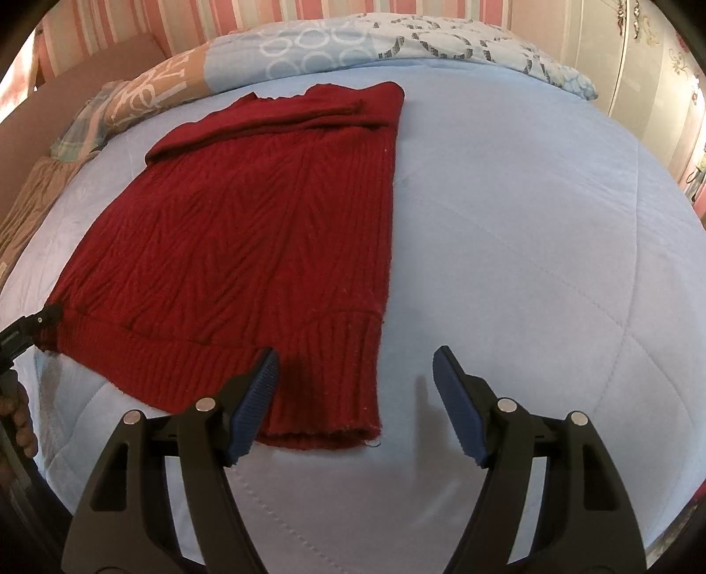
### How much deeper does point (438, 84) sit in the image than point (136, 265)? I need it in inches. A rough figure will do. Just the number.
10

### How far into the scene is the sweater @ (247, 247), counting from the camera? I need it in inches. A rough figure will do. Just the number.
7

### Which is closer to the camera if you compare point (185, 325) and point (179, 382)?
point (179, 382)

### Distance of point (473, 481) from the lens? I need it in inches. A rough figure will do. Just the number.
4

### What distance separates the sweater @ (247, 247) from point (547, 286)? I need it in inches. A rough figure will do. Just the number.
9

